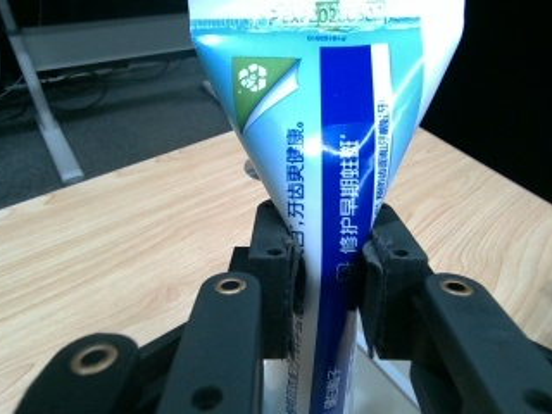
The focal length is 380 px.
How far does the camera sit from point x=150, y=52? Round it. Tell me briefly.
That's 1.5 metres.
How far does the camera sit from point x=19, y=112? Round it. Tell me briefly.
That's 1.6 metres.
How far does the camera sit from point x=119, y=16? Round it. Tell me briefly.
That's 1.4 metres.
How far does the camera sit from point x=109, y=78? Round it. Tell me briefly.
That's 1.8 metres.
How far does the camera sit from point x=118, y=50? Round it. Tell me briefly.
That's 1.5 metres.
How far does the camera sit from point x=111, y=185? Round it. Tell me briefly.
That's 0.4 metres.
